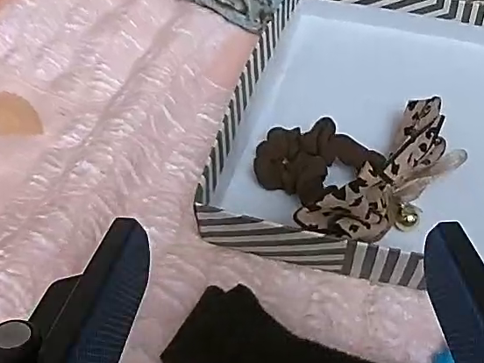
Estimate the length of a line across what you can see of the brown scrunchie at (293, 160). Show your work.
True size ≈ 5.7 cm
Edges: (260, 185), (348, 136)
Apparent size = √((348 − 260)² + (185 − 136)²) = 101 px
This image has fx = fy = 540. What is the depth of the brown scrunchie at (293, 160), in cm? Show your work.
Distance = focal length × true size / apparent size = 540 × 5.7 / 101 = 30.5 cm
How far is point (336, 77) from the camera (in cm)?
38.0
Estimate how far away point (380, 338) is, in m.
0.241
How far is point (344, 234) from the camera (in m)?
0.244
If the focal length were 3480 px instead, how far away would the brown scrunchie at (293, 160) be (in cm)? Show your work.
Distance = focal length × true size / apparent size = 3480 × 5.7 / 101 = 196.4 cm
